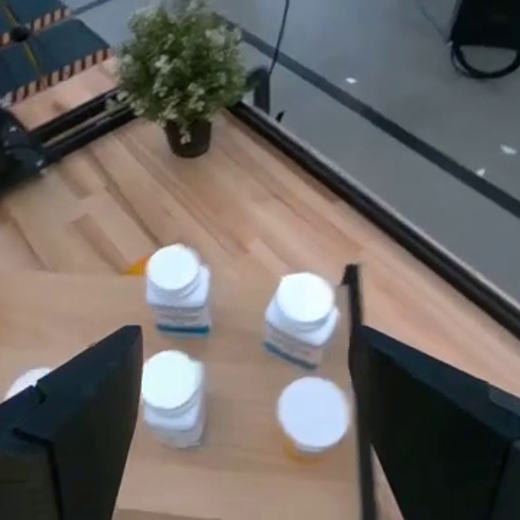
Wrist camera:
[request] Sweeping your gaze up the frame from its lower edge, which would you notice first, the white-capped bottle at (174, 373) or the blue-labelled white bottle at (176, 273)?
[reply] the white-capped bottle
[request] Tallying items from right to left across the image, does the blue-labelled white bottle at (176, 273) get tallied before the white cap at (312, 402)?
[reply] no
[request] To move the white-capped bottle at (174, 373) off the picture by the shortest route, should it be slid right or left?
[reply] left
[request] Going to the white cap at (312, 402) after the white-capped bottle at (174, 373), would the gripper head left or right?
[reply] right
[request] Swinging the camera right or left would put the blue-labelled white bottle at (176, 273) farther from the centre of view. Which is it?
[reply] right
